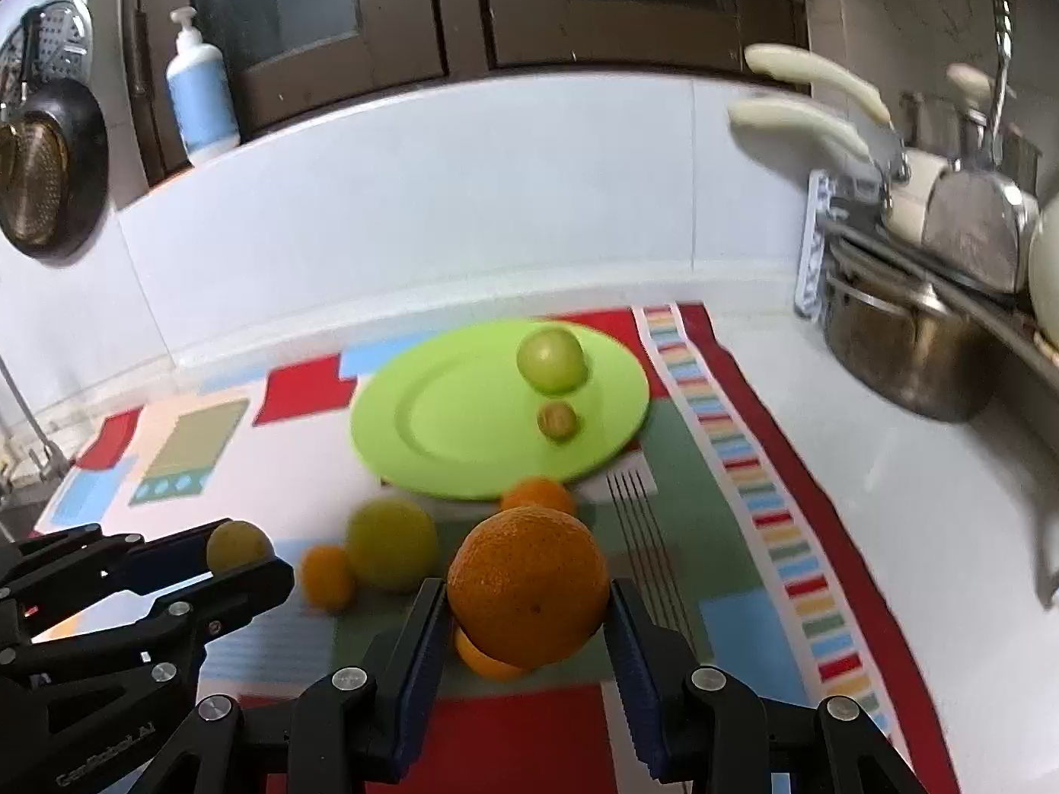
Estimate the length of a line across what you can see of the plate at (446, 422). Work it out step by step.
Real size ≈ 21.7 cm
Edges: (353, 441), (644, 375)
Size in the image = sqrt((644 - 353)^2 + (441 - 375)^2) = 298 px
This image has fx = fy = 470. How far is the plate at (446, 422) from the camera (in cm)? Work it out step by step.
Depth = focal length * real size / size in the image = 470 * 21.7 / 298 = 34.2 cm
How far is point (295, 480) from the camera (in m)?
0.321
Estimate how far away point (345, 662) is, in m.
0.210
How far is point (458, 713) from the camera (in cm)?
18.9
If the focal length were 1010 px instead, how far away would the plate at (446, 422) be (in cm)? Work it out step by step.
Depth = focal length * real size / size in the image = 1010 * 21.7 / 298 = 73.5 cm
